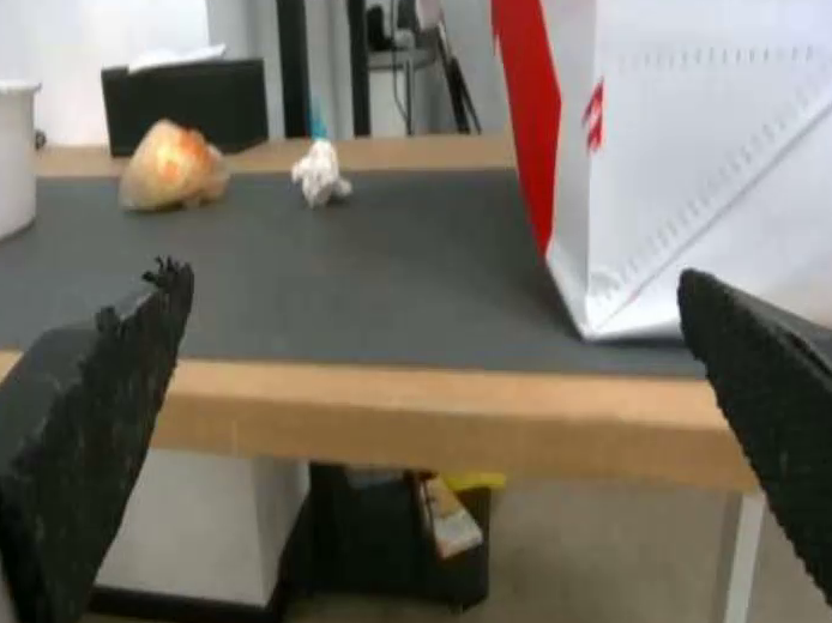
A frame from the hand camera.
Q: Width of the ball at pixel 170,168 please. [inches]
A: 3.6 in
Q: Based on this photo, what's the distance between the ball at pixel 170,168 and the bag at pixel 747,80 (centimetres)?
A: 45.0 cm
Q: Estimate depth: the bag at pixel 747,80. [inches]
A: 9.3 in
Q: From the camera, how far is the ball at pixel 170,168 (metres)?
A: 0.527 m
